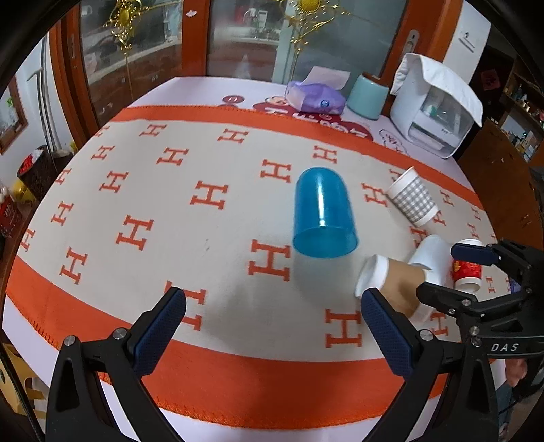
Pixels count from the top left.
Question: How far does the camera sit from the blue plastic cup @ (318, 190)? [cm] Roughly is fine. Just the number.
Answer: 23

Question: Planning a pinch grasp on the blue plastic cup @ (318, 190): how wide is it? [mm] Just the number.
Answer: 64

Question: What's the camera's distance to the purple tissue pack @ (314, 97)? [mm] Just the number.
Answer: 429

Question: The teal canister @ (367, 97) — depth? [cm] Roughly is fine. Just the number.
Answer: 47

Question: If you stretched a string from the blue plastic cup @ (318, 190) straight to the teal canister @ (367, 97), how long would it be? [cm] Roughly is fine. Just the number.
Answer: 48

